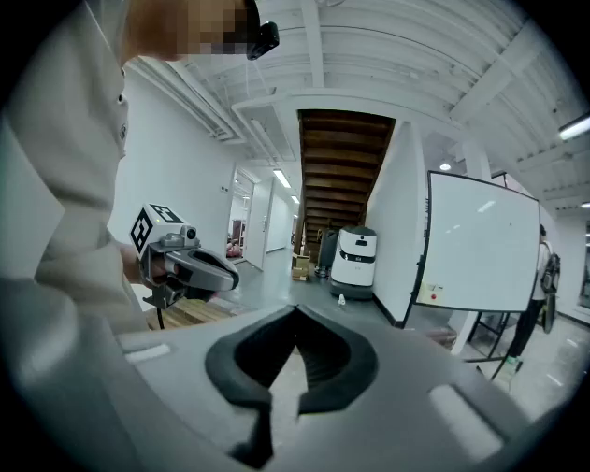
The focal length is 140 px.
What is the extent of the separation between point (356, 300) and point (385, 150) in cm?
213.4

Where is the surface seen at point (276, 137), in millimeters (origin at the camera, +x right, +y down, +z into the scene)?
(-352, -1822, 2291)

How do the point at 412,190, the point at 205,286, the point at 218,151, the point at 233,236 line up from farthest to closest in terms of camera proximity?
the point at 233,236 → the point at 218,151 → the point at 412,190 → the point at 205,286

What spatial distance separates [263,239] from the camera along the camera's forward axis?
101.17 inches

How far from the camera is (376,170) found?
1.97m

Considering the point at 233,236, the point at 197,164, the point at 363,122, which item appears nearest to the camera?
the point at 363,122

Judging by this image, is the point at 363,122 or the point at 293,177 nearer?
the point at 363,122

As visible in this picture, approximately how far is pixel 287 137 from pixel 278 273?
7.428 ft

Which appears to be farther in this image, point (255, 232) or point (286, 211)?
point (286, 211)

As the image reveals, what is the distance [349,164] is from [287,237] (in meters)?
2.14

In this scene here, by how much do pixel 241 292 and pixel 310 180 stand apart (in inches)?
87.65

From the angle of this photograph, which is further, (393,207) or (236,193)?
(236,193)

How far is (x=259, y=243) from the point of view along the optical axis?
8.583 feet

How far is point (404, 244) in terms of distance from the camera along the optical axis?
1.24 m

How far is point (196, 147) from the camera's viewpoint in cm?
162.2

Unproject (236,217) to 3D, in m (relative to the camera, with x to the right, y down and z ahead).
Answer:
(-1.384, -0.438, 3.158)

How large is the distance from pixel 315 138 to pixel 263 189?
1.41 meters

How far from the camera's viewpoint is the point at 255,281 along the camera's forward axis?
1.90 metres

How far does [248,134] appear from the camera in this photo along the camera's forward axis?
2.09m

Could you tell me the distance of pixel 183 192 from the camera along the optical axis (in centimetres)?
161.1

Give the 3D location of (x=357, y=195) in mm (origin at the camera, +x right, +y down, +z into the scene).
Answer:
(1261, -811, 2638)

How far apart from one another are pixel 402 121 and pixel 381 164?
0.72 metres

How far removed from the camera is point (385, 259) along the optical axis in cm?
159.1
